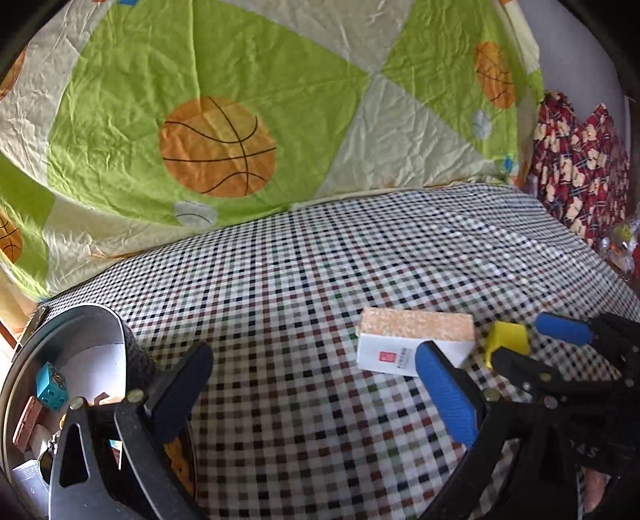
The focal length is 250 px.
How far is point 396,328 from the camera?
0.472 ft

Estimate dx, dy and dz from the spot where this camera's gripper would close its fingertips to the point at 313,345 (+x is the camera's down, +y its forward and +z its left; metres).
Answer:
(0.023, 0.060, -0.001)

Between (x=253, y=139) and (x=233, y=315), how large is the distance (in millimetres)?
226

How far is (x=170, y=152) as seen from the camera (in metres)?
0.26

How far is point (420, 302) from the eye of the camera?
209 millimetres

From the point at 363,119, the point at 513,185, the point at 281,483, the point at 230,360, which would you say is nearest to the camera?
the point at 281,483

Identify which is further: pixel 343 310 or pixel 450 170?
pixel 450 170

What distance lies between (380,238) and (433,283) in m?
0.10

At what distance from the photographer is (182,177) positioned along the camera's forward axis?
0.940ft

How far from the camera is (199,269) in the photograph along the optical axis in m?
0.30

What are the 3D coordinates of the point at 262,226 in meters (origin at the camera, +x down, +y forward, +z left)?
(-0.073, 0.365, 0.077)

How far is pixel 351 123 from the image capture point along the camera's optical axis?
30.5 cm

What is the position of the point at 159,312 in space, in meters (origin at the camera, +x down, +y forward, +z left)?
(0.044, 0.240, 0.177)

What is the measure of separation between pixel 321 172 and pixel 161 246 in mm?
292

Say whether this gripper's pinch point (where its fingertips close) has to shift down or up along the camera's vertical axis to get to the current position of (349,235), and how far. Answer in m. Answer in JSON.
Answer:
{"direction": "up", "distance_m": 0.084}

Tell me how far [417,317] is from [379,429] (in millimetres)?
78

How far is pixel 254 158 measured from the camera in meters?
0.30

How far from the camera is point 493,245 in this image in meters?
0.26

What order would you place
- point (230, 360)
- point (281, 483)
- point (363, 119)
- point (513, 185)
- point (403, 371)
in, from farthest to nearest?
point (513, 185)
point (363, 119)
point (230, 360)
point (403, 371)
point (281, 483)

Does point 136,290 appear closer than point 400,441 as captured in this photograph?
No

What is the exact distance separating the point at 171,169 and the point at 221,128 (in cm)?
8.9

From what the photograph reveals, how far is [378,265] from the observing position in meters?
0.26

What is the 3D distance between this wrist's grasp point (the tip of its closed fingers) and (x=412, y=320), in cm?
6.6

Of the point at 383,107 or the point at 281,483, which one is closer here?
the point at 281,483

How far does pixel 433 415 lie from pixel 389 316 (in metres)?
0.08

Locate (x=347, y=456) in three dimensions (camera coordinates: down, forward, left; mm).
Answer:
(112, 118, -21)

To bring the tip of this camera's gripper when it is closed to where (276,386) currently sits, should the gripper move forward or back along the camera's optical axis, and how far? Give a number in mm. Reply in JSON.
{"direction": "forward", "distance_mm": 34}
